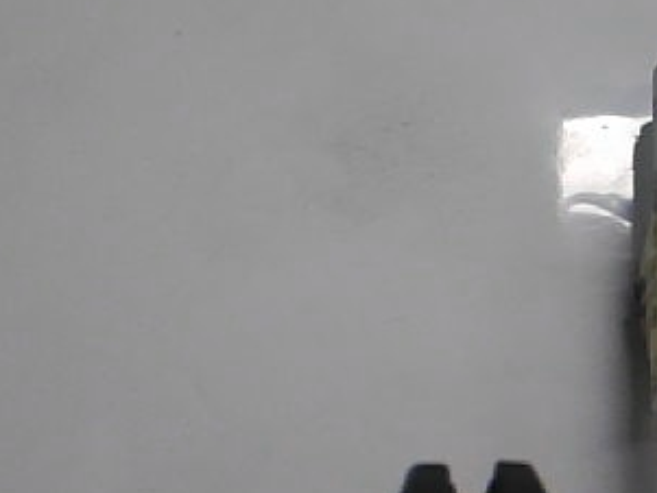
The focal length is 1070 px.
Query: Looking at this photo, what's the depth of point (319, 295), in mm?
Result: Roughly 286 mm.
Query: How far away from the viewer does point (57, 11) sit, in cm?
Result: Roughly 33.0 cm.
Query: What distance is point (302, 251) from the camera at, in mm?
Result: Roughly 291 mm.
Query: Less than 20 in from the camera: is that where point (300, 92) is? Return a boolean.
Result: True
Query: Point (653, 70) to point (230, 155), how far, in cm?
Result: Roughly 12.2 cm.
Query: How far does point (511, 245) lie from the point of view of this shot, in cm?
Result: Roughly 28.4 cm.
